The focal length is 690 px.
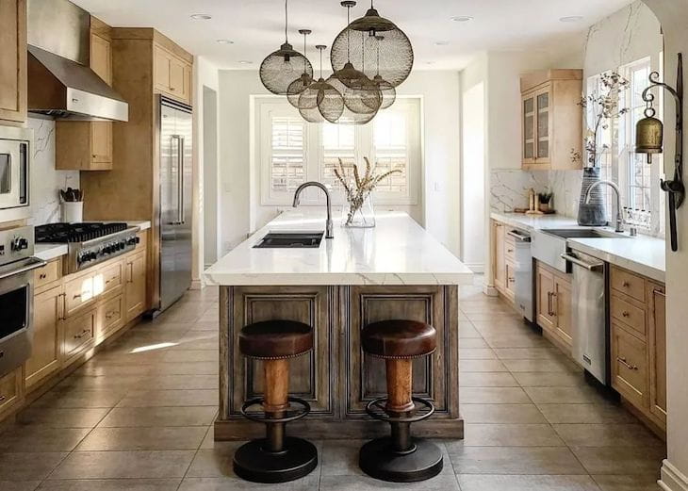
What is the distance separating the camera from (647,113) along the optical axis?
4.89 meters

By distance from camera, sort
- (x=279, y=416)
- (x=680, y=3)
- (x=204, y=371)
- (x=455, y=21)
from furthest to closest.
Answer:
(x=455, y=21)
(x=204, y=371)
(x=279, y=416)
(x=680, y=3)

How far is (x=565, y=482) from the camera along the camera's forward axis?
9.36 ft

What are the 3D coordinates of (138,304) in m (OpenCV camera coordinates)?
(-1.72, 0.50, 5.80)

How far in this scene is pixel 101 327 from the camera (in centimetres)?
496

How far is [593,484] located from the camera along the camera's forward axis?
2820mm

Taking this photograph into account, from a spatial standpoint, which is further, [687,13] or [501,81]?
[501,81]

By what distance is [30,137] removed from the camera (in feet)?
11.9

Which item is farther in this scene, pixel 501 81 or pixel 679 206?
pixel 501 81

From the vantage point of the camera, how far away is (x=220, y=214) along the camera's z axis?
8664mm

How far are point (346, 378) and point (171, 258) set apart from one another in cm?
362

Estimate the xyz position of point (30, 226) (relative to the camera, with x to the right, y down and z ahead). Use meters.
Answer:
(-1.66, -0.10, 3.66)

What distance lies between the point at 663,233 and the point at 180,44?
471cm

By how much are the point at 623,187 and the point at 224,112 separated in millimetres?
4947

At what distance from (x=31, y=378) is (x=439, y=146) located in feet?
19.5

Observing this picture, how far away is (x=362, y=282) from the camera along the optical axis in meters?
2.99

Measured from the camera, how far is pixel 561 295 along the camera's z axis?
16.0ft

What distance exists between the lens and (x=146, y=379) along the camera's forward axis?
4375mm

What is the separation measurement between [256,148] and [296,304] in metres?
5.86

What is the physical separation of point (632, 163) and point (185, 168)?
4.11 metres

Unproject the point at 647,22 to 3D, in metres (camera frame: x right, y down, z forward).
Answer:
(2.10, -1.55, 4.80)

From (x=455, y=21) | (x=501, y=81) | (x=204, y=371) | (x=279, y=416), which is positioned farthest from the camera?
(x=501, y=81)
